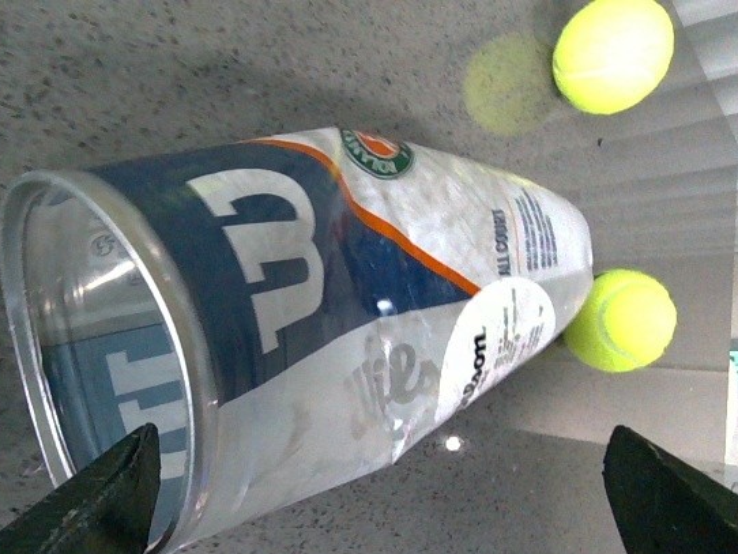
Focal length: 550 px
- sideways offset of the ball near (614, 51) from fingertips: right by 6 inches
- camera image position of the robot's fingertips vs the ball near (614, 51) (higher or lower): lower
